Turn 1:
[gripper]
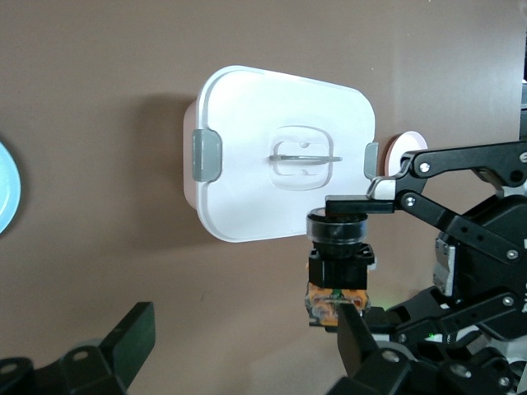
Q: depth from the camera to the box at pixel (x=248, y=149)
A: About 43.4 centimetres.
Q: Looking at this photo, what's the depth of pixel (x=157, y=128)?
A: About 51.4 centimetres.
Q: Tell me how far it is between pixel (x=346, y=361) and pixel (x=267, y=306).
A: About 57.1 centimetres.
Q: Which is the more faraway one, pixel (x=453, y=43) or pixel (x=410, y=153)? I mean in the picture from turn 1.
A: Pixel (x=453, y=43).
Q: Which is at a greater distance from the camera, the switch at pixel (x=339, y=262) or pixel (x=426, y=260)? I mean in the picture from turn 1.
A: Pixel (x=426, y=260).
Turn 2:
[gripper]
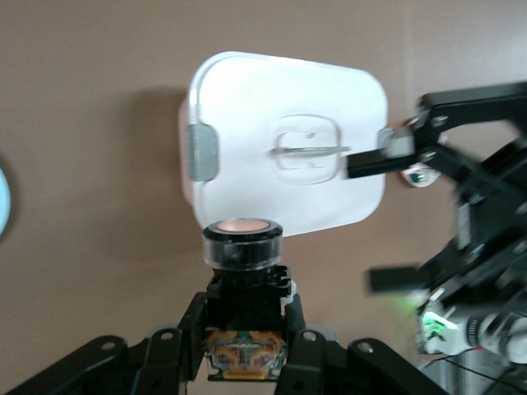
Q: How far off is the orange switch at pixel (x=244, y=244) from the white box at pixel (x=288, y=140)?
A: About 31.7 centimetres.
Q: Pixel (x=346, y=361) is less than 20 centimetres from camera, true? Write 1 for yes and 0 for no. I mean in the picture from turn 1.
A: 1
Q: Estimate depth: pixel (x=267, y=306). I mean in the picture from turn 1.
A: About 68.2 centimetres.
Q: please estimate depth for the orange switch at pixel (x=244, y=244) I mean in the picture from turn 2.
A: About 12.9 centimetres.
